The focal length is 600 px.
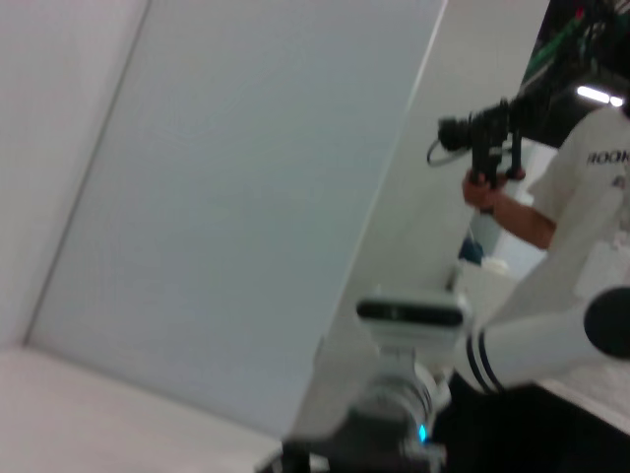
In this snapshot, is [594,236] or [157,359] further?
[594,236]

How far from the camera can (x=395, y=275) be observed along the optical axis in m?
1.854

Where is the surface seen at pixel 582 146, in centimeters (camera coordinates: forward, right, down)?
(114.1, 51.5, -17.5)

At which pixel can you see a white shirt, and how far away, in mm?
[590,187], 1084 mm

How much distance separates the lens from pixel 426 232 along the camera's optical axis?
6.087 feet

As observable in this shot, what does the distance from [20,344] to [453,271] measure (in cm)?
132.4

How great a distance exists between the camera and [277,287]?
0.849 m

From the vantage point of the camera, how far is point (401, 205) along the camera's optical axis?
1857mm

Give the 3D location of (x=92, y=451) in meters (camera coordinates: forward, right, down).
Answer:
(0.606, -0.217, 0.213)

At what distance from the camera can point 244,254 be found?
84.9cm

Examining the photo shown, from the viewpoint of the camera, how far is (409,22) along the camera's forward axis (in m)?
0.844

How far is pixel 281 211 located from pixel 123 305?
259 millimetres

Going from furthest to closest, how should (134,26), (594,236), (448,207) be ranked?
1. (448,207)
2. (594,236)
3. (134,26)

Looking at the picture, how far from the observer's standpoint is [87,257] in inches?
33.57

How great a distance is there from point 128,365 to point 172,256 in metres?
0.164

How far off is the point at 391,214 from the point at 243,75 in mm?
1077

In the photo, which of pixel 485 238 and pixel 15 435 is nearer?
pixel 15 435

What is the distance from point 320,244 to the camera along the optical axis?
848mm
